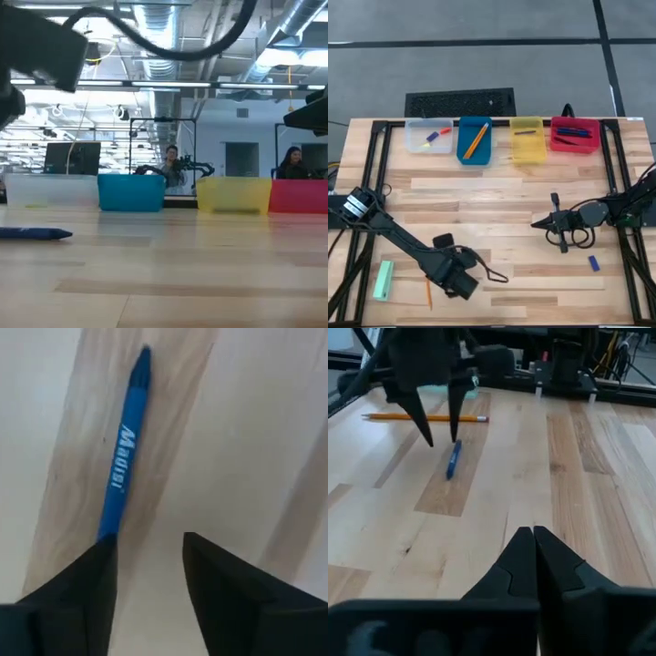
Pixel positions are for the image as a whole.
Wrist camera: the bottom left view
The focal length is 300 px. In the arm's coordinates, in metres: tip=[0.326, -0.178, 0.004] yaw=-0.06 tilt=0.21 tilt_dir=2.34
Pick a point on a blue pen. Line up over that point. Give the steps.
Blue pen: at (123, 465)
Where the gripper would land: (150, 535)
Error right in the picture: about -0.011 m
Error up in the picture: about 0.029 m
Picture right, in the arm's axes = (cos(yaw), sin(yaw)) = (cos(-0.06), sin(-0.06)) = (0.998, -0.060)
Picture up, in the arm's axes = (-sin(yaw), cos(yaw)) = (0.060, 0.998)
Move = error right * picture right + error up * picture up = -0.011 * (0.998, -0.060) + 0.029 * (0.060, 0.998) = (-0.009, 0.030) m
Target = tip + move = (0.326, -0.178) + (-0.009, 0.030) = (0.317, -0.148) m
Distance to move = sqrt((-0.009)^2 + 0.030^2) = 0.031 m
Lined up already (within 0.02 m)? 0.031 >= 0.02, so no
